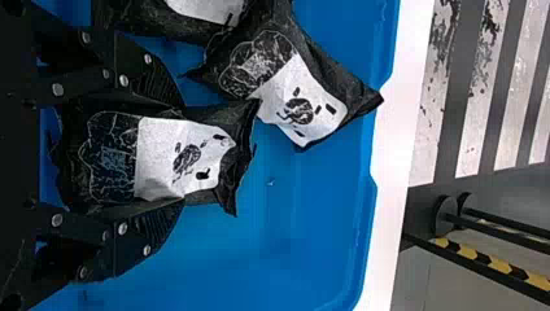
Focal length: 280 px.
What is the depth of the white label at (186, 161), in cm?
18.2
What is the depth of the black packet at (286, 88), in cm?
20.2
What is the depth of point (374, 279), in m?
0.394
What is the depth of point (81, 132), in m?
0.156
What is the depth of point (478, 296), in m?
1.899
